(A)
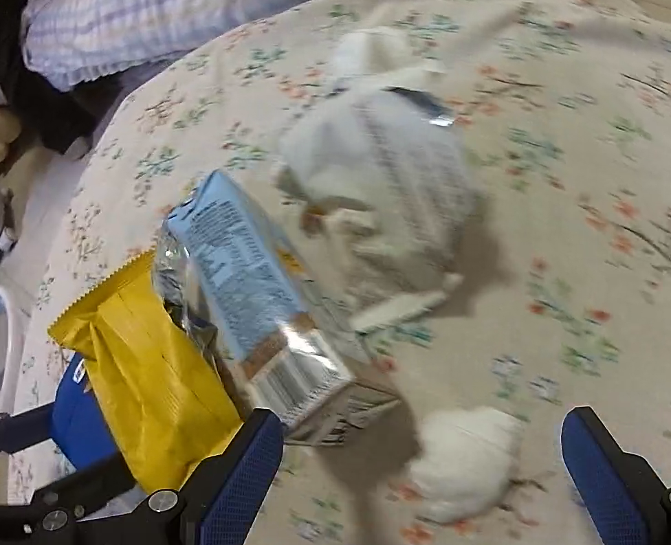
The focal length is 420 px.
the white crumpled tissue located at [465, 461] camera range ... 126 mm
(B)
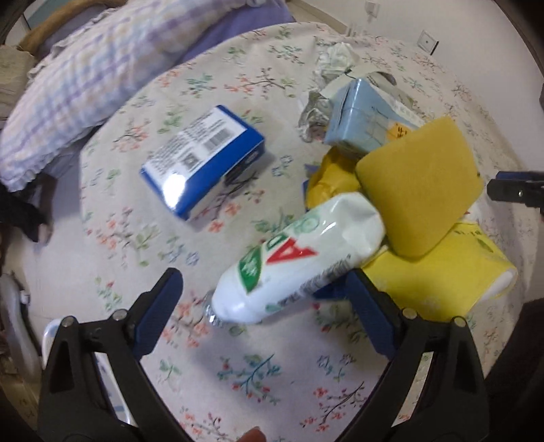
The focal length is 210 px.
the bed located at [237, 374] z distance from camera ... 122 mm
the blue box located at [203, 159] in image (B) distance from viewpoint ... 148 mm
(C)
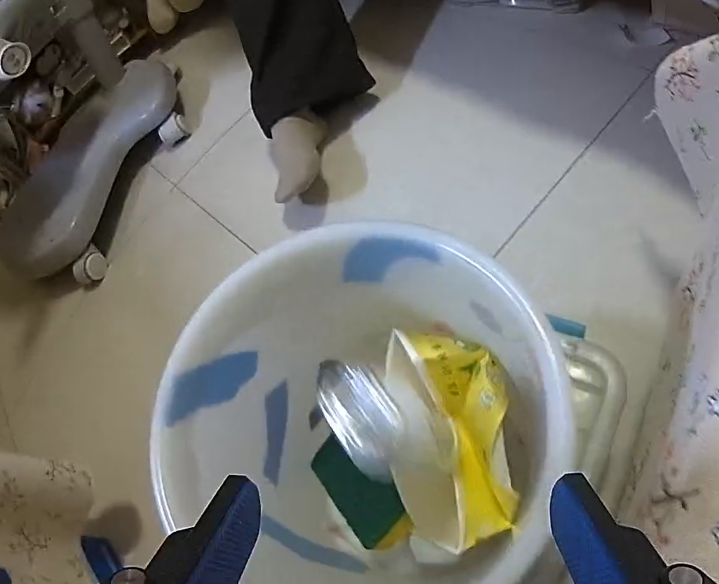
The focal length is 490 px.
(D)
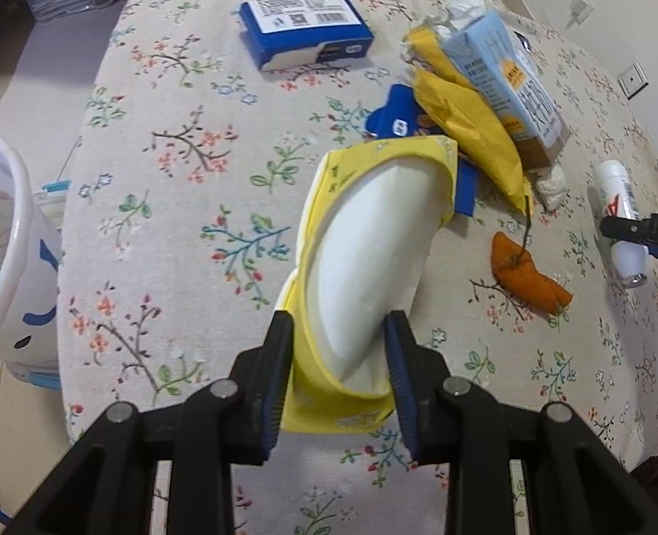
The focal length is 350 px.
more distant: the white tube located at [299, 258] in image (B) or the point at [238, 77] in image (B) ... the point at [238, 77] in image (B)
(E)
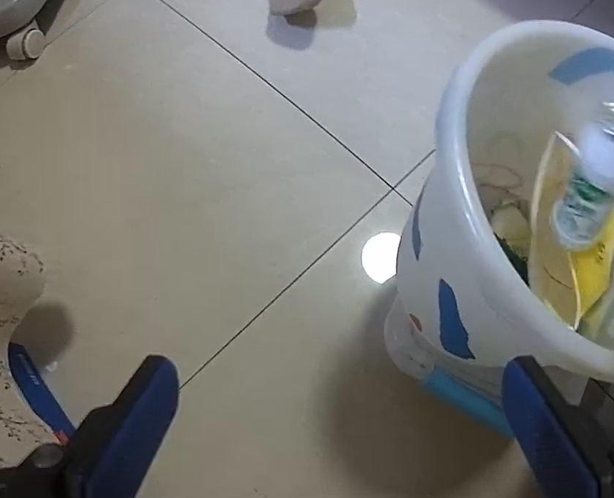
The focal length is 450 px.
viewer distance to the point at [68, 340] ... 460 mm
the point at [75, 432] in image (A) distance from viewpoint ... 183 mm
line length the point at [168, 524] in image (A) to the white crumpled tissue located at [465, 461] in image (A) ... 97 mm
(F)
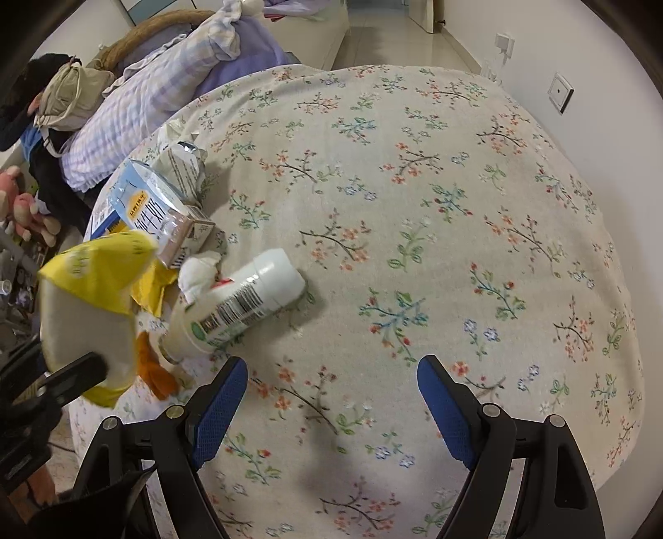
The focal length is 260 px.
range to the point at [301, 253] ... 192 mm
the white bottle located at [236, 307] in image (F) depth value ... 158 mm
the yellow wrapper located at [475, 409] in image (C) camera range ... 262 mm
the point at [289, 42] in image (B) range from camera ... 224 mm
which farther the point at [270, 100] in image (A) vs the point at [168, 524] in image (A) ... the point at [270, 100] in image (A)
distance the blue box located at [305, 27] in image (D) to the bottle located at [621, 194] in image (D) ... 294 mm
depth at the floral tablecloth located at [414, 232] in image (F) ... 184 mm
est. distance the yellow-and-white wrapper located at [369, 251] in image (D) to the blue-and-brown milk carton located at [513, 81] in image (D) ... 189 mm
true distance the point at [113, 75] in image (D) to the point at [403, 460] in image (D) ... 316 mm
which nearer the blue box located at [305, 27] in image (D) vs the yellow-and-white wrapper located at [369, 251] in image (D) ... the yellow-and-white wrapper
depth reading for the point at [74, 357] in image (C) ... 756 mm
